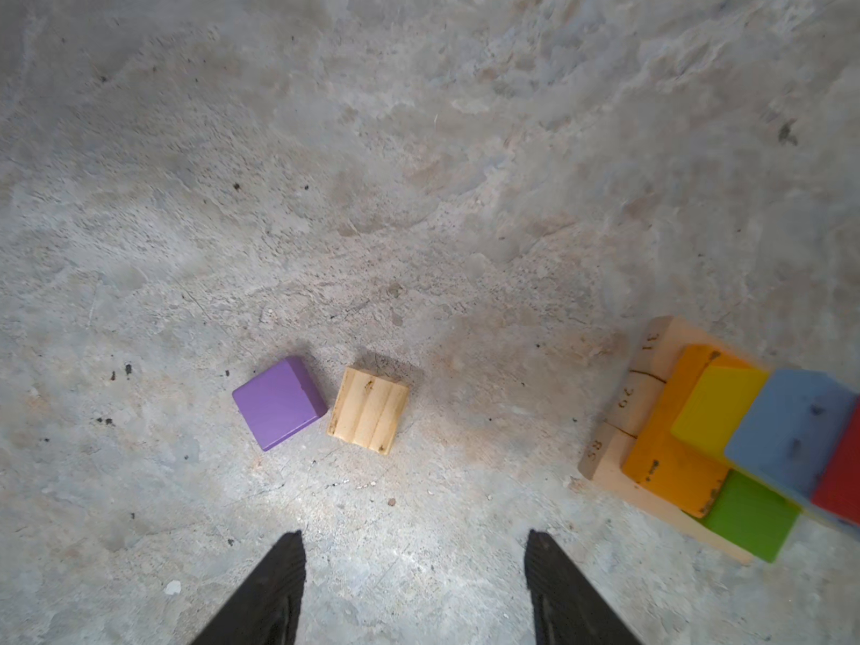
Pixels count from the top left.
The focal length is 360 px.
In this image, is the purple cube seen at (279,399) narrower than 0.015 m? Reply YES or NO.
=> NO
